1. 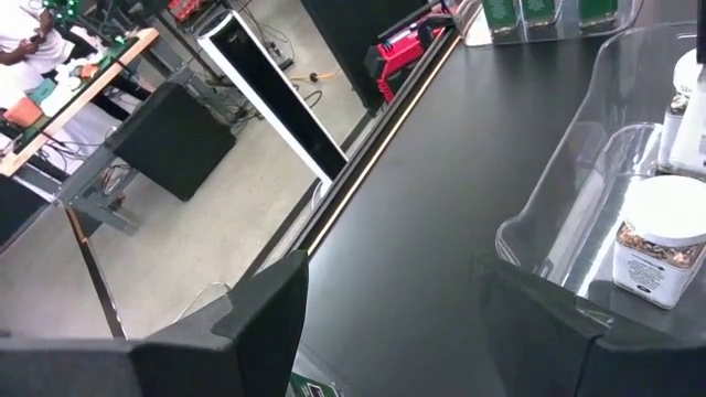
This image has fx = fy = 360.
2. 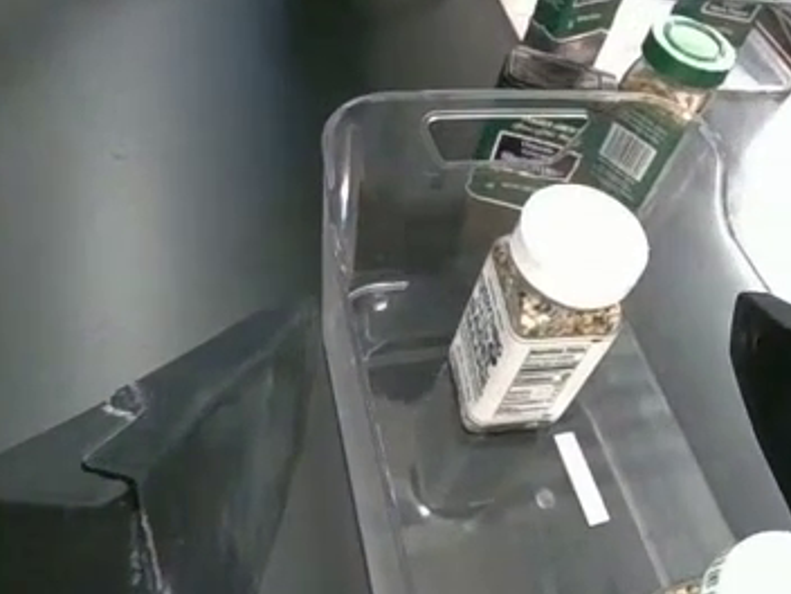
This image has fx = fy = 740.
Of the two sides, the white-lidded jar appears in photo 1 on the right.
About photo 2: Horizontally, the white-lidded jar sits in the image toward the right.
